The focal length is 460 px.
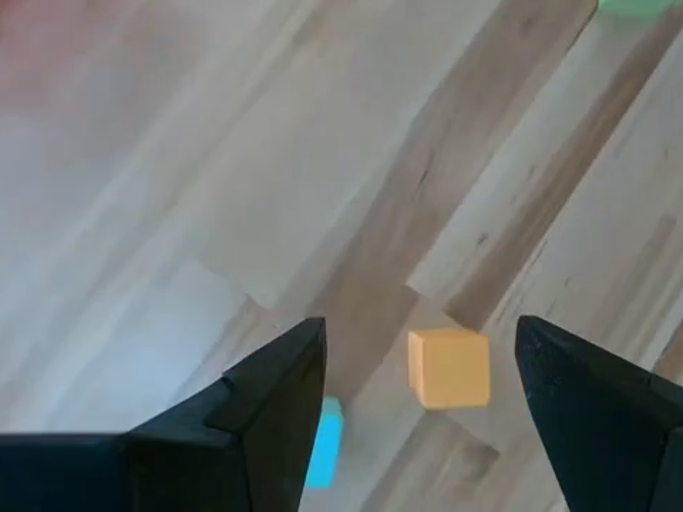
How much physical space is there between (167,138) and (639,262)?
9.63 inches

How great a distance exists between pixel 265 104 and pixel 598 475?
8.00 inches

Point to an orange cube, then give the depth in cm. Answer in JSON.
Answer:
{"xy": [447, 369], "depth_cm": 18.8}

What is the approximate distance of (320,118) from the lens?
22.5cm

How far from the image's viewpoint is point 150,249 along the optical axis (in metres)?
0.22

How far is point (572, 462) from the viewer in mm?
78

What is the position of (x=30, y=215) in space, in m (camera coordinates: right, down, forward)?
(-0.136, -0.018, 0.215)

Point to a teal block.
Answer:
(325, 441)

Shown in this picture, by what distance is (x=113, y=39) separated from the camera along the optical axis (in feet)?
0.73

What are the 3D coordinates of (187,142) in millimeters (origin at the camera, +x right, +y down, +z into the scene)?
(-71, -52, 221)

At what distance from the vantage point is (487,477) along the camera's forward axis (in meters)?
0.22

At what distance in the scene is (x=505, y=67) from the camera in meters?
0.23

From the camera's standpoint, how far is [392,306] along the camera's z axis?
0.724 feet

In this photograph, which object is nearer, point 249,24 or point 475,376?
point 475,376

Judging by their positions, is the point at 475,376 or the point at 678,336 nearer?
the point at 475,376

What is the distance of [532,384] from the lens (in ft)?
0.30

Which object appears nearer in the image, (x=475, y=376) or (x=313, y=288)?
(x=475, y=376)

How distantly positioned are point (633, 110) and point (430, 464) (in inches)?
8.45
